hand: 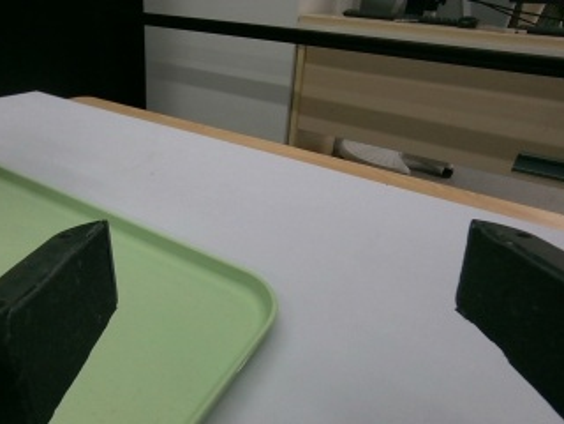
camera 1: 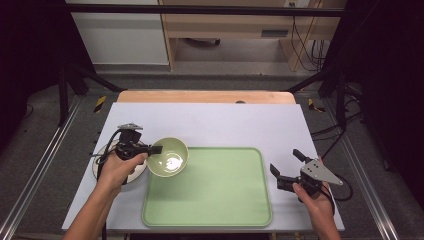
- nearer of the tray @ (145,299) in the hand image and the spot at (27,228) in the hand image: tray @ (145,299) in the hand image
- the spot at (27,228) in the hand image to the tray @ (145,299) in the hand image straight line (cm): 12.7
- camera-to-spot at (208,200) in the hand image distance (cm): 34.8
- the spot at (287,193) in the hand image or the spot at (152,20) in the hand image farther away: spot at (152,20) in the hand image
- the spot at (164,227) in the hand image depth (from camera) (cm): 30.1
